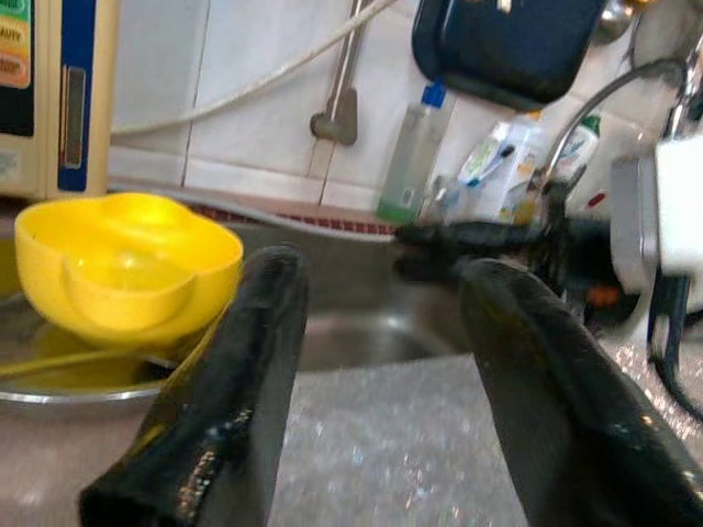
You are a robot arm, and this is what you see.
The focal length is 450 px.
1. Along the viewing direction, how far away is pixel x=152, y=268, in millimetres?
285 mm
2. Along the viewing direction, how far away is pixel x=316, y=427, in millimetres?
163 mm
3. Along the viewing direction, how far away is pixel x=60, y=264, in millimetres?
190 mm
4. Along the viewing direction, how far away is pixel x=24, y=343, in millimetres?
218 mm
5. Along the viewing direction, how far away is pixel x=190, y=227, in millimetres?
291 mm
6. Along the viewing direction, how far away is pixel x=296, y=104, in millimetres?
573 mm
